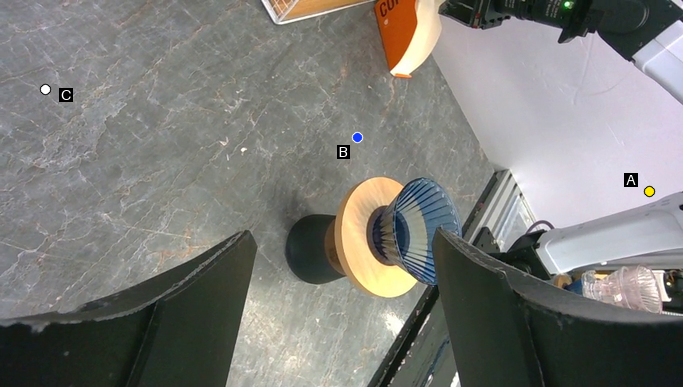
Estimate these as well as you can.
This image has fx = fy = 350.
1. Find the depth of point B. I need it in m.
0.554
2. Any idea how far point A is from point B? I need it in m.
0.624
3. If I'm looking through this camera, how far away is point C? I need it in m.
0.315
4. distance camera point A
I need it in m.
0.702
